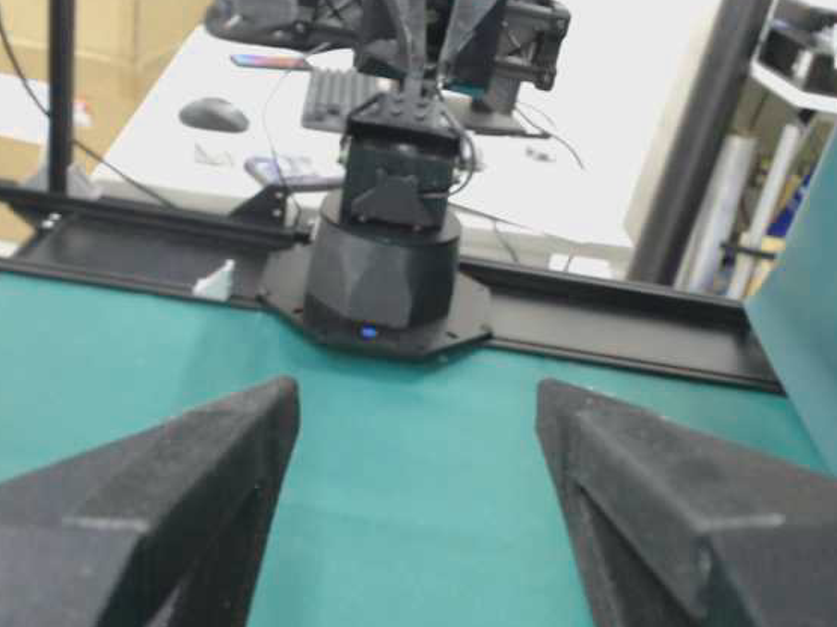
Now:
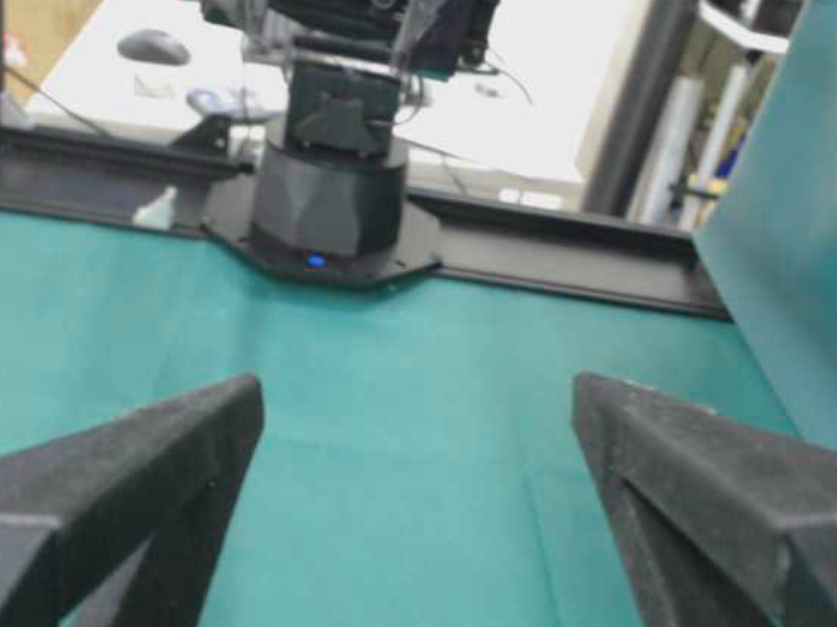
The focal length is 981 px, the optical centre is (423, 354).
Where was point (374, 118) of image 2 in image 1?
[429, 191]
